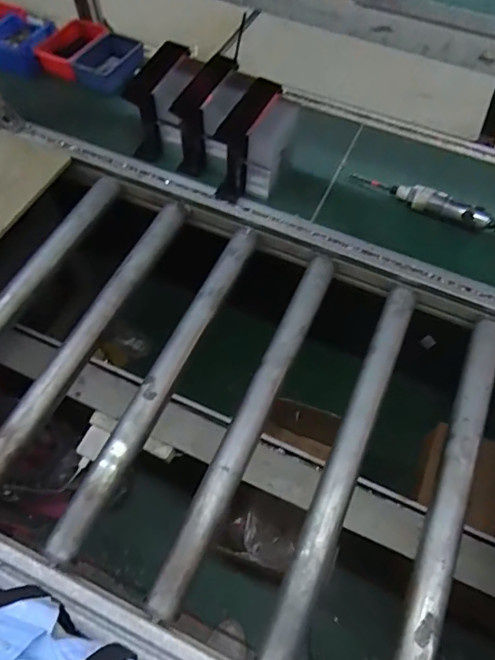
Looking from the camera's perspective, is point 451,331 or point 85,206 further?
point 451,331

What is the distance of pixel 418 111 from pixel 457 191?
0.23 metres

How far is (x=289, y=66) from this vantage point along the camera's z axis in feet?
3.52

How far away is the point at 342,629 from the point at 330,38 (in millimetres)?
1392

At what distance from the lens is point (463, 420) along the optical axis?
0.70 metres

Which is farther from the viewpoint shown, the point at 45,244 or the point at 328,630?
the point at 328,630

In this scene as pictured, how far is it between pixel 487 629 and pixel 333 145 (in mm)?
1115

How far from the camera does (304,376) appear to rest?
129.8cm

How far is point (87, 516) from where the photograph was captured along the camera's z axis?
649 mm

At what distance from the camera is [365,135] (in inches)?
38.04

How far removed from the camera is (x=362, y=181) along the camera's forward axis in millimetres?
905

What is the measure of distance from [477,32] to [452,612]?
1.18 metres

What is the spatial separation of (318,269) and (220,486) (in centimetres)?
39.1

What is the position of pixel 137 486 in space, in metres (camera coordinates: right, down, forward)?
(-0.299, 0.425, 1.331)

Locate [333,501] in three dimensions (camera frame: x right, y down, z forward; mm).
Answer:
(117, 232, 653)

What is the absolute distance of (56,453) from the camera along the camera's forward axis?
1350 millimetres

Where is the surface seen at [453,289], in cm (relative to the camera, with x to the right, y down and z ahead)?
(35.0, -6.9, 79.8)

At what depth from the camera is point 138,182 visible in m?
0.94

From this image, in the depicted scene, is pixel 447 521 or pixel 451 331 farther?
pixel 451 331

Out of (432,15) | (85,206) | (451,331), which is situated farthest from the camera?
(451,331)

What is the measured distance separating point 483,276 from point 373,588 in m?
0.82

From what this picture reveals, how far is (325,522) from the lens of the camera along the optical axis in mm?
641

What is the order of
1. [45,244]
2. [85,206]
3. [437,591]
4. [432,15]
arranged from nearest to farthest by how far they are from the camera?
[432,15] → [437,591] → [45,244] → [85,206]
